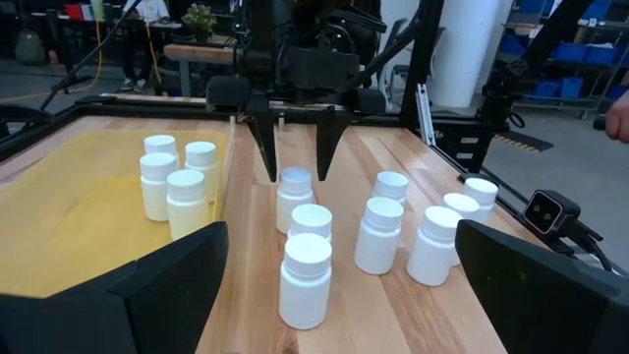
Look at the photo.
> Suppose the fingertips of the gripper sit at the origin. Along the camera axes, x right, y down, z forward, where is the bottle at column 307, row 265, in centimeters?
(-1.7, 4.1, 11.7)
